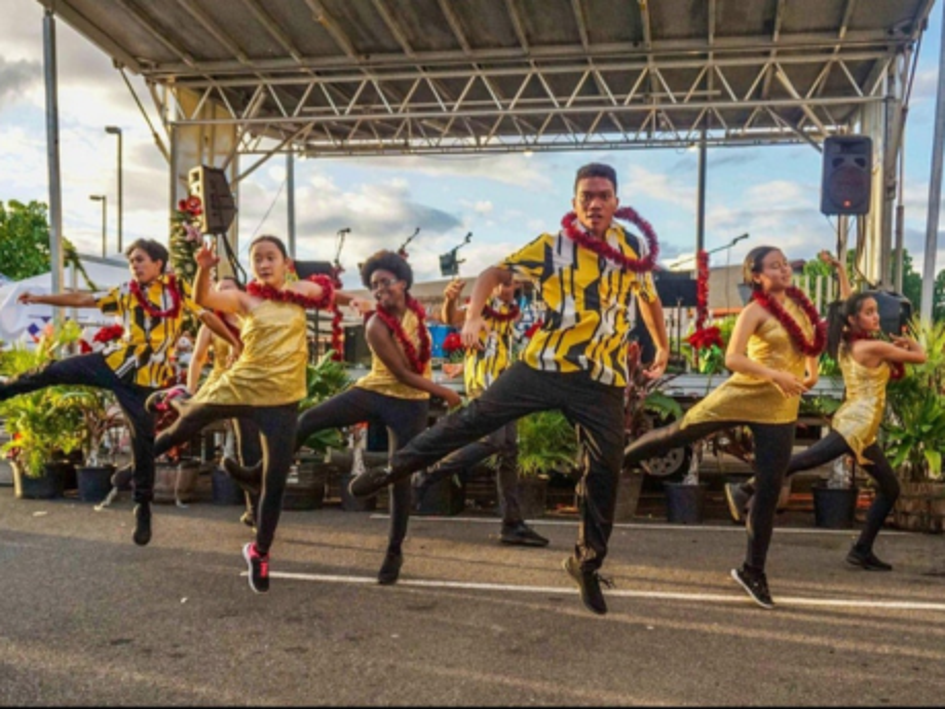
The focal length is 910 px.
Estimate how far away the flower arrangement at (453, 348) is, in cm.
669.3
